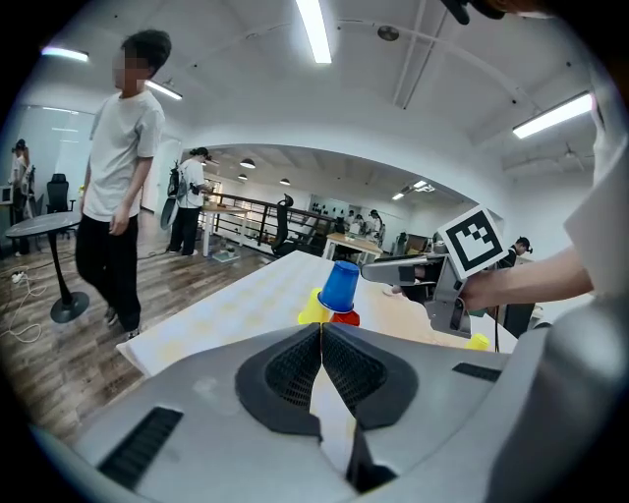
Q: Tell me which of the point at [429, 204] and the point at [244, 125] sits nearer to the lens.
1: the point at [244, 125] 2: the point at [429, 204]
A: 1
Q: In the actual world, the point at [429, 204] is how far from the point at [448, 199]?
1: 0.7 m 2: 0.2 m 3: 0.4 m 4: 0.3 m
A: 1
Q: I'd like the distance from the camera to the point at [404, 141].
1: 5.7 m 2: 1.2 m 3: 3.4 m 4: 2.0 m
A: 4
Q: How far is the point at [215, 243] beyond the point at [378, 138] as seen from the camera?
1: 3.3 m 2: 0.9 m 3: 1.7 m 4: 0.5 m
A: 4
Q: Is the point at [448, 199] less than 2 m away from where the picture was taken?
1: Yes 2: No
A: 2
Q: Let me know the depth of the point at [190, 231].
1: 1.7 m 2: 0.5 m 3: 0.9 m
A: 1
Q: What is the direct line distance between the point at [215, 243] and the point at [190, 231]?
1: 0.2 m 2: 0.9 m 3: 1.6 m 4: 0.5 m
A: 2
